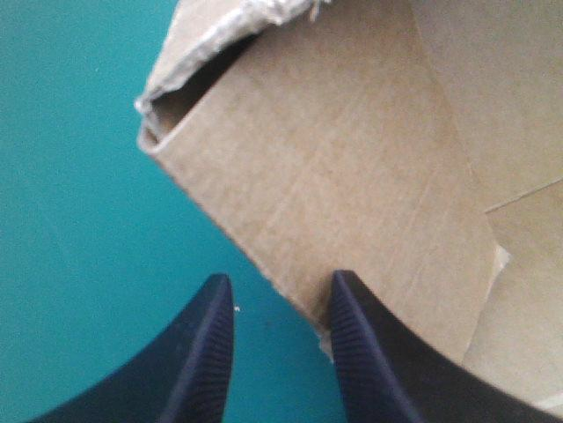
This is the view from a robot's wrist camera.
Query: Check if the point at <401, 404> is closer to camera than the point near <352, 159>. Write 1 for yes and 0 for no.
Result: 1
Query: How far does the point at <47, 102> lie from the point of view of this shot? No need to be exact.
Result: Around 13 inches
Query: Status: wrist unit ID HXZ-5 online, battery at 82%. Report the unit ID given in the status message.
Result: The unit ID is HXZ-5.
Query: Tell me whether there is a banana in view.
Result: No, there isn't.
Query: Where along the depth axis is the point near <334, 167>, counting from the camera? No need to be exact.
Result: Around 5 inches
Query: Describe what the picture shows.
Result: Two dark gripper fingers are at the edge of a brown cardboard object with folded flaps, against a teal surface.
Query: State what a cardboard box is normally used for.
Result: It is normally used for packing, storing or shipping things.
